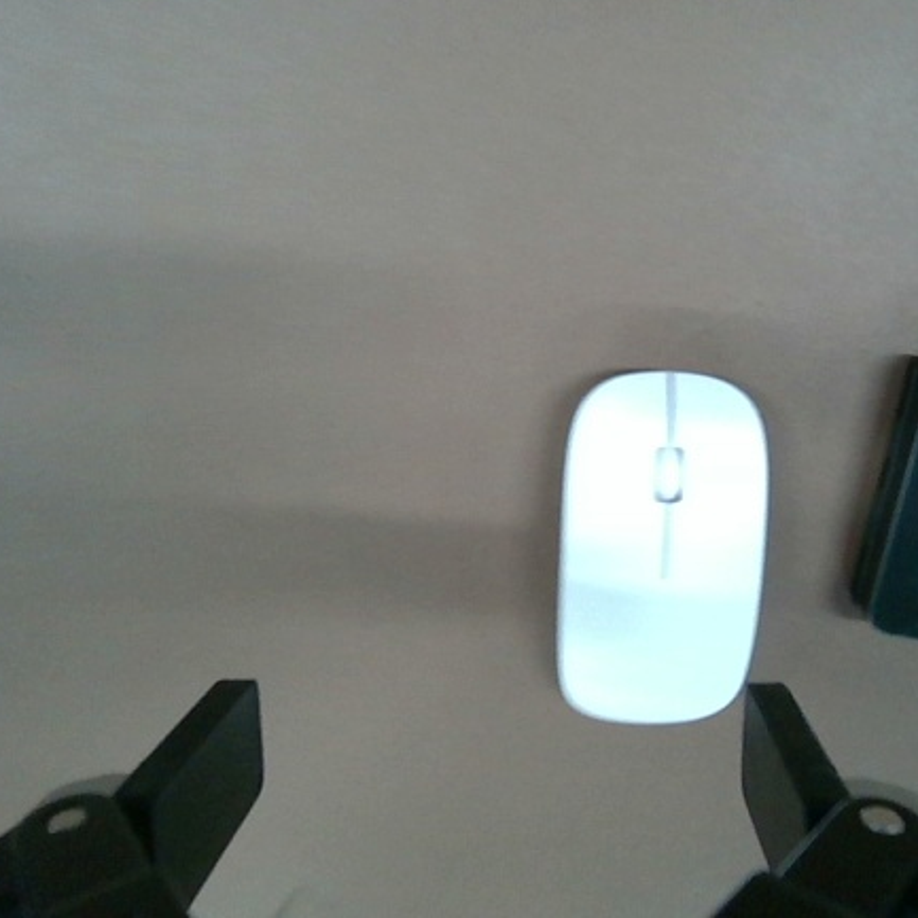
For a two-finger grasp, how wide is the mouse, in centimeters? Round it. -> 6
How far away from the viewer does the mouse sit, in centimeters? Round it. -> 23
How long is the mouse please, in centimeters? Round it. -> 11
